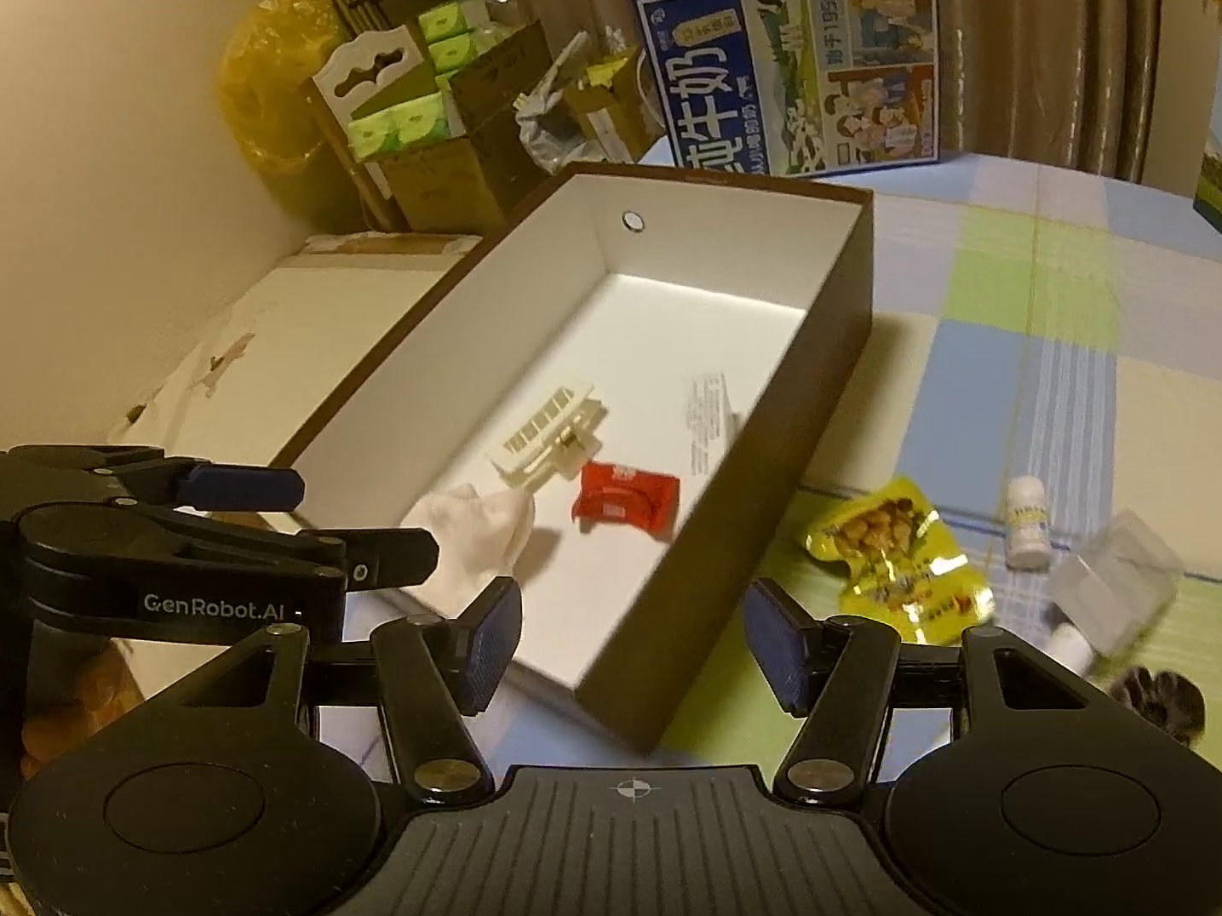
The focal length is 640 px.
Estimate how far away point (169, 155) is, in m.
1.12
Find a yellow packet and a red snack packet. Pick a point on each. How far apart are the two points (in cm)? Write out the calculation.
Yellow packet: pixel (911, 578), depth: about 30.7 cm
Red snack packet: pixel (617, 494), depth: about 37.5 cm
Difference across the image: about 16.1 cm
Depth difference = 37.5 - 30.7 = 6.8 cm
Distance = sqrt(difference across the image^2 + depth difference^2) = sqrt(16.1^2 + 6.8^2) = 17.5 cm
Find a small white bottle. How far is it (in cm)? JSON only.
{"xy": [1024, 505], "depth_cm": 30.1}
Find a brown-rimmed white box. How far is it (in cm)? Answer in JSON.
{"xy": [632, 278], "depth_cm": 54.1}
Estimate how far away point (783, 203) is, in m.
0.40
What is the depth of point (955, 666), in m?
0.08
